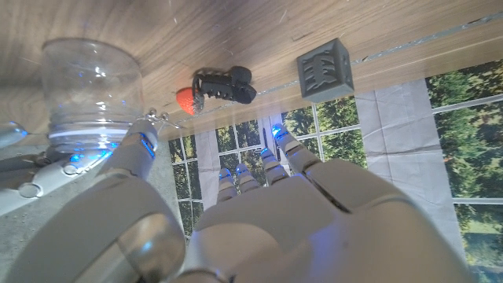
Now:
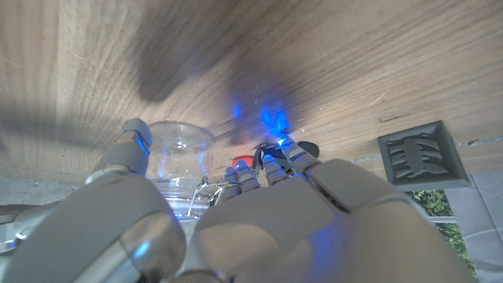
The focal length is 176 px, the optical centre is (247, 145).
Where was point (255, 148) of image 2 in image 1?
[192, 76]
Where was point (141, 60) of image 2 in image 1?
out of view
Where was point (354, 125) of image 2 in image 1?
[274, 45]
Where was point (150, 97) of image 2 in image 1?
[50, 14]
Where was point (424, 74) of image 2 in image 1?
out of view
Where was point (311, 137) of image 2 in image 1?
[242, 60]
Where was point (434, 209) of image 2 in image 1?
[348, 121]
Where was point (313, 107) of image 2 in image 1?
[232, 26]
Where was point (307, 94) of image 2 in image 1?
[222, 11]
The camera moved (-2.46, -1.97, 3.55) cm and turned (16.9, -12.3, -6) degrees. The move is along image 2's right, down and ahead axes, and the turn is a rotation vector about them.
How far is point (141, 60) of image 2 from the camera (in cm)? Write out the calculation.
Same point in image 1: out of view, so can't triangulate
Depth by eye: about 10.8 cm
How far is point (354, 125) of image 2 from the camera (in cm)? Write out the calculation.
Same point in image 1: (274, 45)
Lens distortion: small, but non-square pixels can throw off triangulation
Depth by eye: about 18.0 cm
